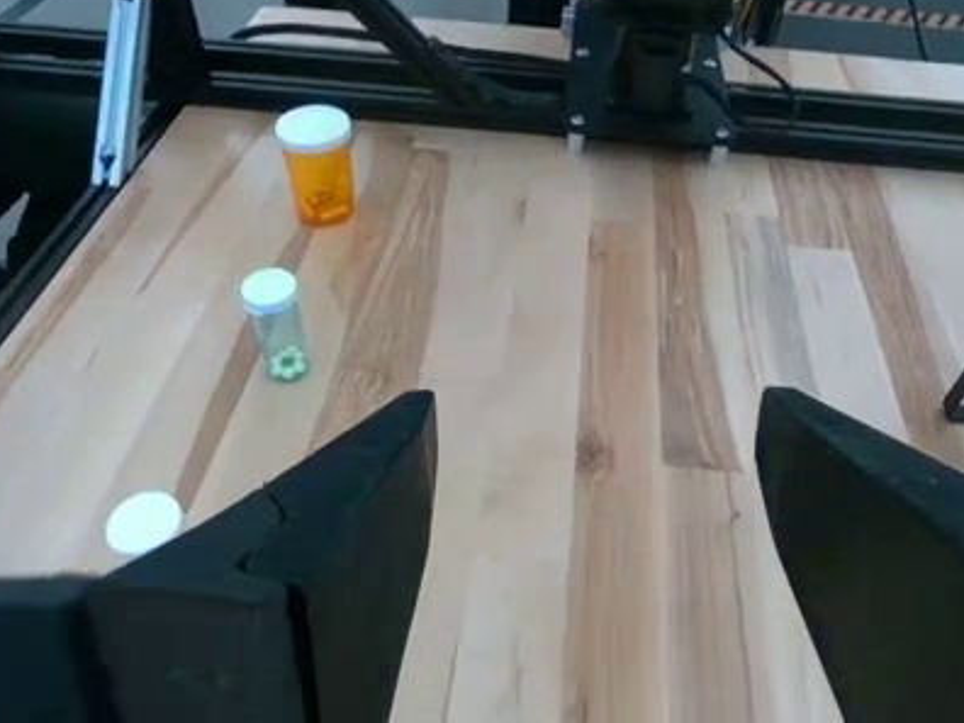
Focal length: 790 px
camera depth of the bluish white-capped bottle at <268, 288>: 15.2 inches.
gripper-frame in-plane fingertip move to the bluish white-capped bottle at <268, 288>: Left by 5.5 inches / down by 3.2 inches.
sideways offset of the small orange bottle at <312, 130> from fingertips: Left by 5.7 inches.
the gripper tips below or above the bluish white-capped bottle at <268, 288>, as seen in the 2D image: Below.
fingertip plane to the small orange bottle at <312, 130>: 15.4 inches.
